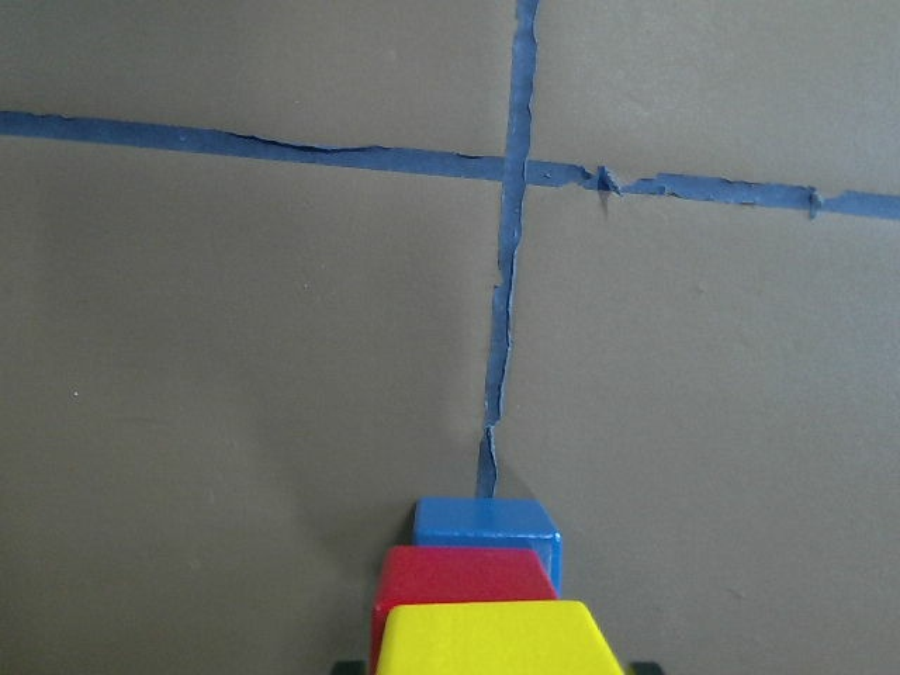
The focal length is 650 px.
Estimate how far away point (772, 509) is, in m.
0.27
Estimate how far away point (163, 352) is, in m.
0.26
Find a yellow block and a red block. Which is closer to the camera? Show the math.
Yellow block: pixel (542, 636), depth ≈ 14.7 cm
Red block: pixel (419, 575), depth ≈ 18.3 cm
Comparison: 14.7 < 18.3
Closer: yellow block
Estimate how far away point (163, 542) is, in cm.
26.0
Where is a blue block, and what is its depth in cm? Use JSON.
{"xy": [504, 528], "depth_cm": 22.3}
